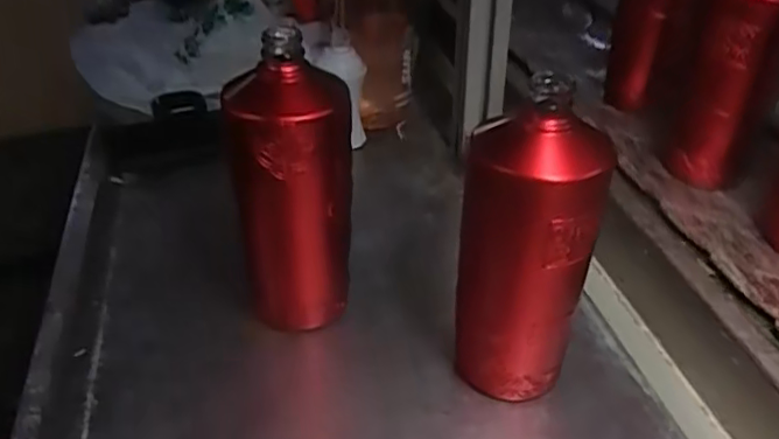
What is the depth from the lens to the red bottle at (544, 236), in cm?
44.5
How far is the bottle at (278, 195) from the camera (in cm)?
49.3
